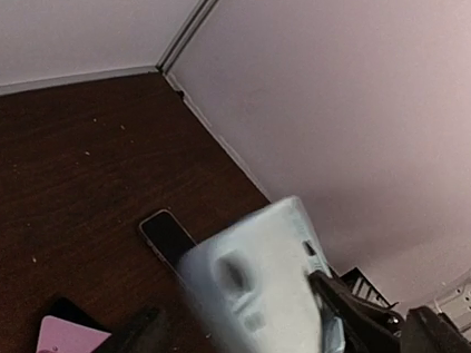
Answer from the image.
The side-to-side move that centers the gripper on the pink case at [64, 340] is 0.26m to the left.
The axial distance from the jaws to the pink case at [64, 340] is 0.15m.
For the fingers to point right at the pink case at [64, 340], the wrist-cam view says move down.
